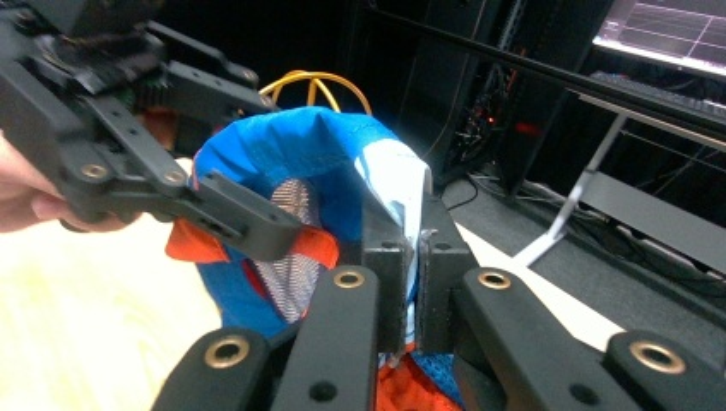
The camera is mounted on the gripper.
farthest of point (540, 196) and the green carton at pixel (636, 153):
not visible
